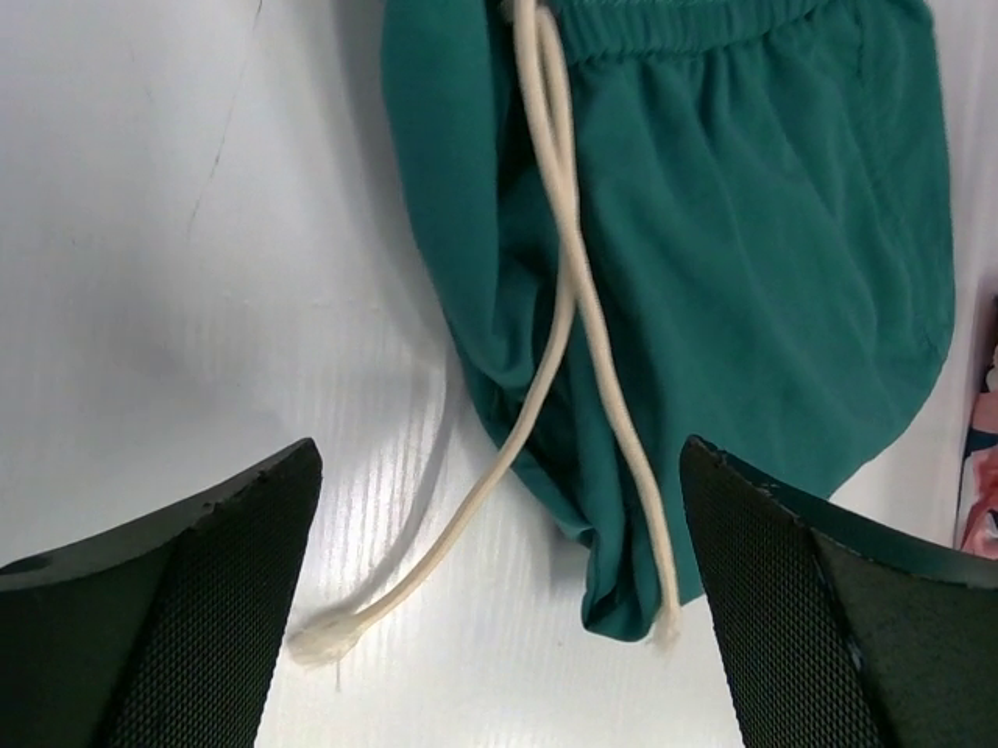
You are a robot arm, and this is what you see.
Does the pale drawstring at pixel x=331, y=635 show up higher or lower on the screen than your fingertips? In the camera image, the pale drawstring at pixel x=331, y=635 appears lower than the fingertips.
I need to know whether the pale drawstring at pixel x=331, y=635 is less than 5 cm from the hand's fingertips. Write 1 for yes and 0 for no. 0
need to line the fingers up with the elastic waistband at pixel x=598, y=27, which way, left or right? From what I can see, right.
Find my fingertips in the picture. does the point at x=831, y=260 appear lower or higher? In the picture, the point at x=831, y=260 appears higher than the fingertips.
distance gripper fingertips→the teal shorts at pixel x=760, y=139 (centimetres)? The teal shorts at pixel x=760, y=139 is 16.0 cm away.
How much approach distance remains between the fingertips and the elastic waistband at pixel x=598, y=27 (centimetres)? About 10.5 cm along the axis.
